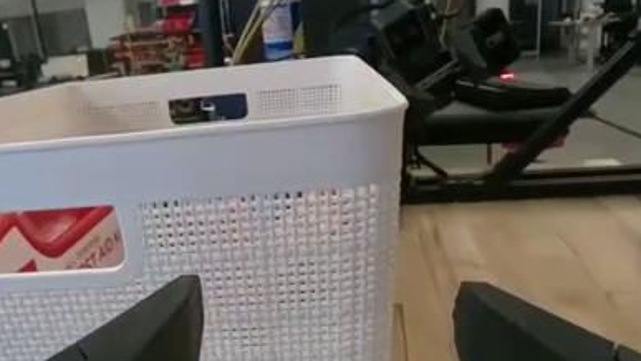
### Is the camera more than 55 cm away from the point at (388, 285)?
Nope.

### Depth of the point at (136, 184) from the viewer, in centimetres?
Depth: 19.7 cm.

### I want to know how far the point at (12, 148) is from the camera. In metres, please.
Somewhere near 0.190 m.

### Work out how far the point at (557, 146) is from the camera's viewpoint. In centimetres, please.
It's about 78.8 cm away.

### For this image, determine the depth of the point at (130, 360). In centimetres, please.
Depth: 6.7 cm.

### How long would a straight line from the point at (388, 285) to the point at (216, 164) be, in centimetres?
About 8.6 cm, straight-line.

